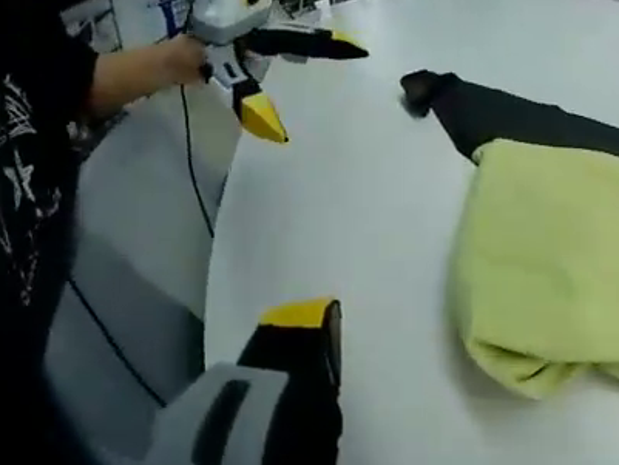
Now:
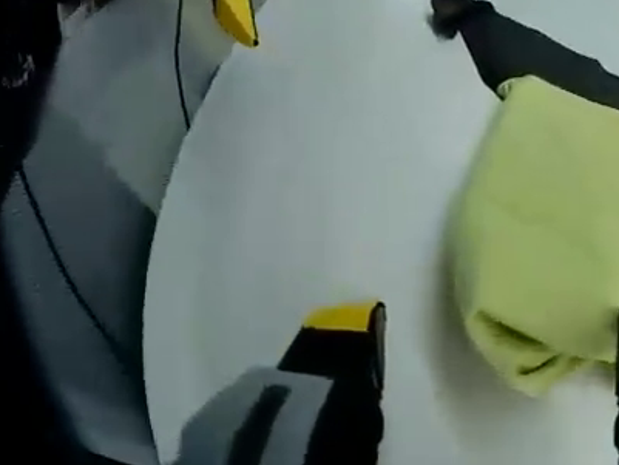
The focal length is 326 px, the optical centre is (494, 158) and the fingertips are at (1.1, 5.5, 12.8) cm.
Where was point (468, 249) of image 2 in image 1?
[461, 296]
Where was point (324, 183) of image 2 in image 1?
[344, 265]
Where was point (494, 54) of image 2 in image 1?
[465, 123]
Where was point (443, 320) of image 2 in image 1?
[455, 351]
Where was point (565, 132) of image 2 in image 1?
[534, 181]
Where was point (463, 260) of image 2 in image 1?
[461, 304]
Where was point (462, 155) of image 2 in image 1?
[449, 222]
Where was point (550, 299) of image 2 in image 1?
[536, 321]
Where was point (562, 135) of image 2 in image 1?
[533, 185]
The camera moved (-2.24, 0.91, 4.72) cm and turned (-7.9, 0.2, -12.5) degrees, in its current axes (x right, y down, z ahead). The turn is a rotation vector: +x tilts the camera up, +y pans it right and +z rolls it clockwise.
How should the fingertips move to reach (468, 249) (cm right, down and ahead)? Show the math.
Same point in image 1: (461, 296)
Lens distortion: too large to triangulate
Depth ≈ 14.3 cm
Right of the camera = (x - centre x) × depth / focal length = (468 - 494) × 14.3 / 326 = -1.1 cm
Down from the camera = (y - centre y) × depth / focal length = (249 - 158) × 14.3 / 326 = 4.0 cm
From the fingertips = (right, down, depth) - fingertips = (-1.1, 4.0, 14.3) - (1.1, 5.5, 12.8) = (-2.2, -1.5, 1.5) cm
Between the fingers? no
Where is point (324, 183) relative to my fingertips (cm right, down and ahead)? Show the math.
Same point in image 1: (344, 265)
Lens distortion: too large to triangulate
Depth ≈ 19.8 cm
Right of the camera ≈ -11.5 cm
Down from the camera ≈ 1.7 cm
From the fingertips = (right, down, depth) - fingertips = (-11.5, 1.7, 19.8) - (1.1, 5.5, 12.8) = (-12.6, -3.8, 7.0) cm
Between the fingers? no
